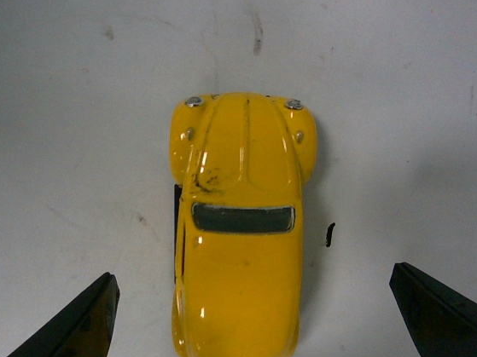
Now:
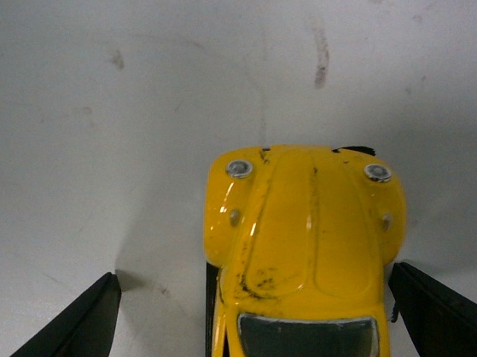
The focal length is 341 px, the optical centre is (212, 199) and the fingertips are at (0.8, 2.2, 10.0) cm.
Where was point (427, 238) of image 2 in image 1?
[347, 172]
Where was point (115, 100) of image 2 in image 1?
[106, 63]
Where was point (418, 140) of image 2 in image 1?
[332, 94]
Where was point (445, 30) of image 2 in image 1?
[344, 14]
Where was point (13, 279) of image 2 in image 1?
[19, 209]
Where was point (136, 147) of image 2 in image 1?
[122, 99]
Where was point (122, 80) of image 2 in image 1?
[112, 48]
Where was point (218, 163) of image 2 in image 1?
[180, 101]
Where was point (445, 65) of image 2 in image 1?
[346, 39]
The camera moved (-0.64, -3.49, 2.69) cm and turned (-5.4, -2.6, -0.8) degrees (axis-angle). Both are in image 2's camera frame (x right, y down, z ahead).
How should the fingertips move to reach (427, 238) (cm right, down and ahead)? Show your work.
Same point in image 1: (347, 172)
Lens distortion: small
With the camera's turn undone = (347, 172) rotated by (5.4, 2.6, 0.8) degrees = (368, 141)
Disparity in y = 141 - 238 = -97 px
Pixels from centre = 141 - 199 = -58 px
Depth = (focal length * move down - pixels from centre * move ahead) / disparity = (341 * (-3.49) - (-58) * 2.69) / (-97) = (-1190.09 - (-156.02)) / (-97) = -1034.07 / (-97) = 10.7 cm
Right of the camera = (x - centre x) * depth / focal length = (427 - 212) * 10.7 / 341 = 6.7 cm
Down from the camera = (y - centre y) * depth / focal length = (238 - 199) * 10.7 / 341 = 1.2 cm
From the fingertips = (right, down, depth) - fingertips = (6.7, 1.2, 10.7) - (0.8, 2.2, 10.0) = (5.9, -1.0, 0.7) cm
Would closing now pinch that exact spot? no
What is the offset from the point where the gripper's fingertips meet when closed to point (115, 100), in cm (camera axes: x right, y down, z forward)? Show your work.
Same point in image 1: (106, 63)
Lens distortion: small
With the camera's turn undone = (106, 63) rotated by (5.4, 2.6, 0.8) degrees = (121, 25)
Disparity in y = 25 - 100 = -75 px
Pixels from centre = 25 - 199 = -174 px
Depth = (focal length * move down - pixels from centre * move ahead) / disparity = (341 * (-3.49) - (-174) * 2.69) / (-75) = (-1190.09 - (-468.06)) / (-75) = -722.03 / (-75) = 9.6 cm
Right of the camera = (x - centre x) * depth / focal length = (115 - 212) * 9.6 / 341 = -2.7 cm
Down from the camera = (y - centre y) * depth / focal length = (100 - 199) * 9.6 / 341 = -2.8 cm
From the fingertips = (right, down, depth) - fingertips = (-2.7, -2.8, 9.6) - (0.8, 2.2, 10.0) = (-3.5, -5.0, -0.4) cm
Would closing now pinch that exact spot? no
